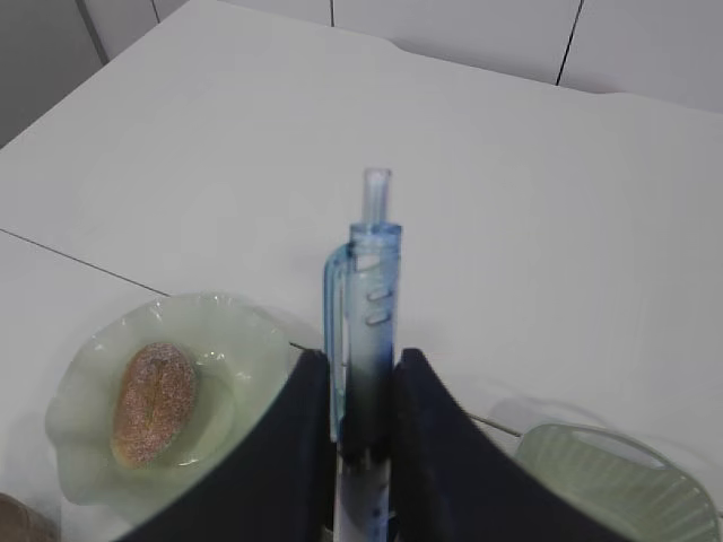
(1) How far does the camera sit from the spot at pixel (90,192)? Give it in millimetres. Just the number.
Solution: 744
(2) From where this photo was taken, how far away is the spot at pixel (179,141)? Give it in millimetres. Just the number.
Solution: 806
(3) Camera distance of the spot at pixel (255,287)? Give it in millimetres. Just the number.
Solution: 642
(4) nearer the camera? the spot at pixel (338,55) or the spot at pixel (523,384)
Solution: spot at pixel (523,384)
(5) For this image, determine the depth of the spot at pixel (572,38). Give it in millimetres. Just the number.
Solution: 837
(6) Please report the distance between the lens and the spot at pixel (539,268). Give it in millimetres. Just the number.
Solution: 652
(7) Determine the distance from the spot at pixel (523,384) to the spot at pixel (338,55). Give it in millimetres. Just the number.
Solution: 631
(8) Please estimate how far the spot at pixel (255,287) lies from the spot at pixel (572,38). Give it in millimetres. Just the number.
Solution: 599
